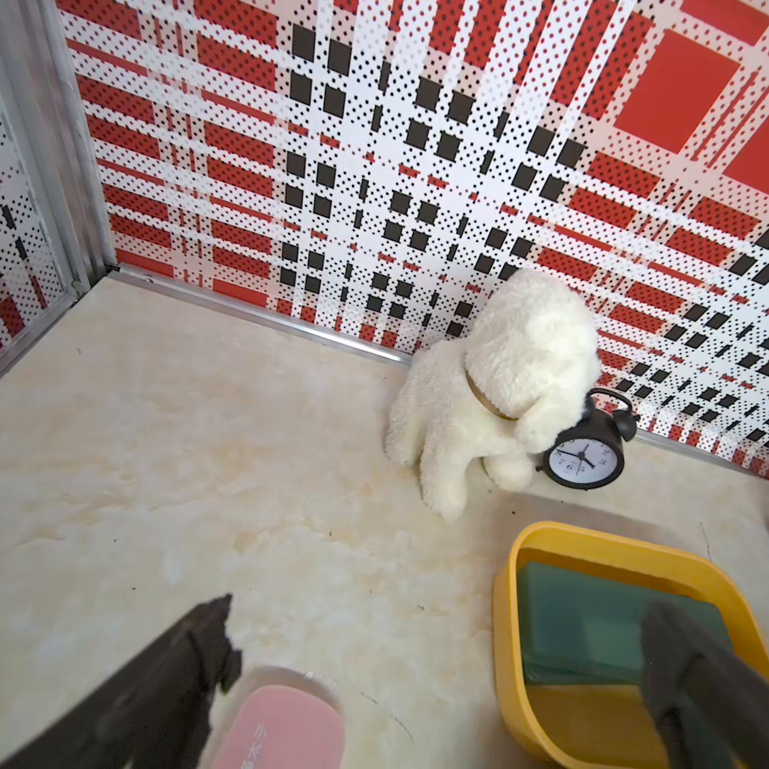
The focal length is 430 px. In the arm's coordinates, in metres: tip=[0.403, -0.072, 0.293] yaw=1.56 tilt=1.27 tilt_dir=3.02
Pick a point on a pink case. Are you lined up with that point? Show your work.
Pink case: pixel (286, 732)
Where the gripper would land if lowered straight down: (291, 764)
Error right in the image ≈ -0.008 m
Error up in the image ≈ 0.014 m
Image right, in the arm's axes = (cos(yaw), sin(yaw)) = (cos(1.56), sin(1.56)) = (0.011, 1.000)
Image up, in the arm's axes = (-sin(yaw), cos(yaw)) = (-1.000, 0.011)
Move = error right × image right + error up × image up = -0.008 × (0.011, 1.000) + 0.014 × (-1.000, 0.011) = (-0.014, -0.008) m
Goal = tip + move = (0.403, -0.072) + (-0.014, -0.008) = (0.389, -0.080) m
Length of the move = √((-0.014)² + (-0.008)²) = 0.016 m
Lined up (within 0.02 m)? 0.016 < 0.02, so yes
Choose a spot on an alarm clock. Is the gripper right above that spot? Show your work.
Alarm clock: pixel (585, 460)
Where the gripper would land if lowered straight down: (291, 764)
Error right in the image ≈ 0.261 m
Error up in the image ≈ 0.250 m
Image right, in the arm's axes = (cos(yaw), sin(yaw)) = (cos(1.56), sin(1.56)) = (0.011, 1.000)
Image up, in the arm's axes = (-sin(yaw), cos(yaw)) = (-1.000, 0.011)
Move = error right × image right + error up × image up = 0.261 × (0.011, 1.000) + 0.250 × (-1.000, 0.011) = (-0.247, 0.264) m
Goal = tip + move = (0.403, -0.072) + (-0.247, 0.264) = (0.156, 0.192) m
Length of the move = √((-0.247)² + 0.264²) = 0.362 m
Lined up (within 0.02 m)? 0.362 ≥ 0.02, so no
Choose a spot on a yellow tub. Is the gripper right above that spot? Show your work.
Yellow tub: pixel (585, 727)
Where the gripper would land if lowered straight down: (291, 764)
Error right in the image ≈ 0.224 m
Error up in the image ≈ 0.027 m
Image right, in the arm's axes = (cos(yaw), sin(yaw)) = (cos(1.56), sin(1.56)) = (0.011, 1.000)
Image up, in the arm's axes = (-sin(yaw), cos(yaw)) = (-1.000, 0.011)
Move = error right × image right + error up × image up = 0.224 × (0.011, 1.000) + 0.027 × (-1.000, 0.011) = (-0.025, 0.224) m
Goal = tip + move = (0.403, -0.072) + (-0.025, 0.224) = (0.378, 0.152) m
Length of the move = √((-0.025)² + 0.224²) = 0.225 m
Lined up (within 0.02 m)? 0.225 ≥ 0.02, so no
